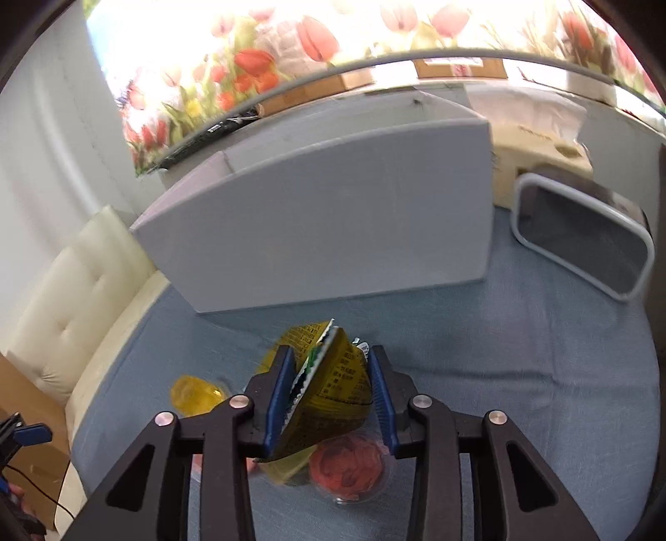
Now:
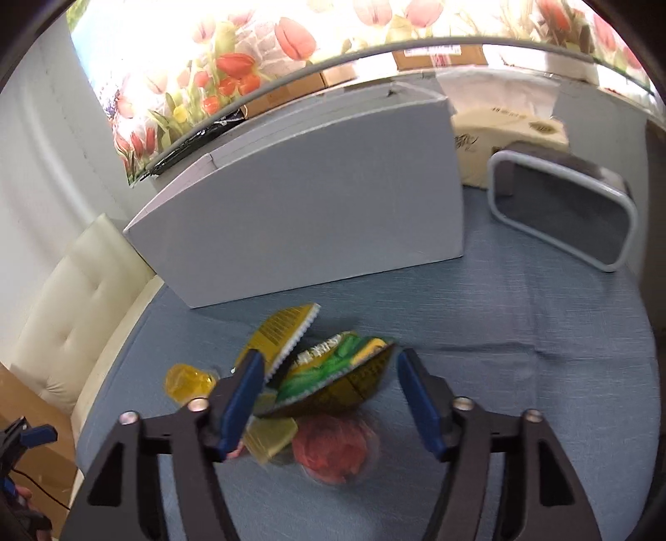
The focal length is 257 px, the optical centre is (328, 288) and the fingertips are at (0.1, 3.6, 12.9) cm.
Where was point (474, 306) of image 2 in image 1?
[495, 330]
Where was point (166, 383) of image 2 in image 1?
[172, 394]
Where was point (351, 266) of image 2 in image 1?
[371, 282]
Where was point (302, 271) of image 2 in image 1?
[318, 284]
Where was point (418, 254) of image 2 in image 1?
[439, 274]
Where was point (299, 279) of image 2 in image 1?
[312, 291]
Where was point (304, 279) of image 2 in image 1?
[317, 293]
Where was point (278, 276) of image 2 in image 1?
[293, 287]
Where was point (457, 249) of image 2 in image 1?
[481, 271]
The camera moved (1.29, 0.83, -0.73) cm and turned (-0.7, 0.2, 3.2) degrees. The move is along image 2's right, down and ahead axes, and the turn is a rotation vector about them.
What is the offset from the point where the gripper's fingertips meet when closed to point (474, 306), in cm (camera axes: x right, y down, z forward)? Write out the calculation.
In image 1: (495, 330)
Lens distortion: too large to triangulate
Depth ≈ 14.3 cm
Right of the camera ≈ 9.2 cm
Down from the camera ≈ 1.1 cm
From the fingertips = (right, down, depth) - fingertips = (9.2, 1.1, 14.3) - (0.1, 3.6, 12.9) = (9.1, -2.5, 1.4) cm
Would the fingertips close on that exact spot? no
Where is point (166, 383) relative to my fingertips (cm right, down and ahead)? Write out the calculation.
In image 1: (172, 394)
Lens distortion: too large to triangulate
Depth ≈ 15.0 cm
Right of the camera ≈ -11.7 cm
Down from the camera ≈ 6.9 cm
From the fingertips = (right, down, depth) - fingertips = (-11.7, 6.9, 15.0) - (0.1, 3.6, 12.9) = (-11.8, 3.3, 2.1) cm
Would the fingertips close on that exact spot? no
